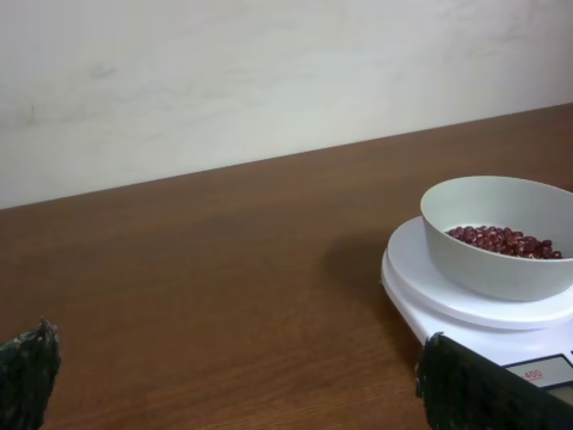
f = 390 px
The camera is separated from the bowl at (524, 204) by 32.2 cm.
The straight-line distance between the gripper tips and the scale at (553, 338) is 27.2 cm.
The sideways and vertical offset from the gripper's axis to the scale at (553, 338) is 21.0 cm right and 11.7 cm down.
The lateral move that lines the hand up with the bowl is 23.4 cm right.
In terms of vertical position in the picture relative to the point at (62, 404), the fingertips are further up.
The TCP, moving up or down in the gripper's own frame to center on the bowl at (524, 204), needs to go 6.1 cm down.
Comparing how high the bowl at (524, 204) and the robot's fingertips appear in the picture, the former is higher.
